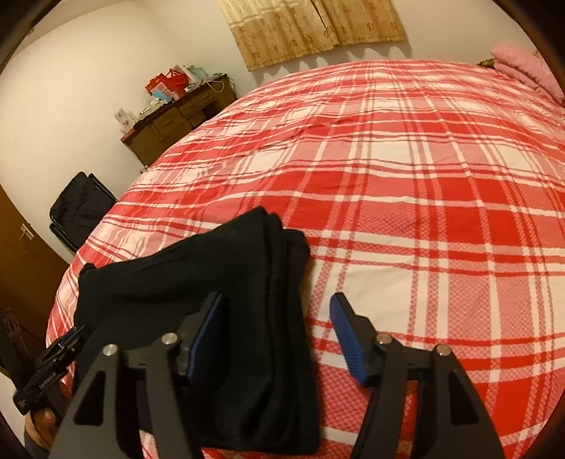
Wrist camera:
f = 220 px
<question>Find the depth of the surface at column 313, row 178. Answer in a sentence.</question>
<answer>The camera sees the surface at column 313, row 178 at a depth of 204 mm.</answer>
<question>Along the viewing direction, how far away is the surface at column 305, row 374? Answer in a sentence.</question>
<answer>The distance from the camera to the surface at column 305, row 374 is 93 mm.</answer>
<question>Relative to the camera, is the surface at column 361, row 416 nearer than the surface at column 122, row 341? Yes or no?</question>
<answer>Yes.</answer>
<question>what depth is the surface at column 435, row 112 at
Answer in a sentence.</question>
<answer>The distance from the camera to the surface at column 435, row 112 comes out to 210 mm.</answer>
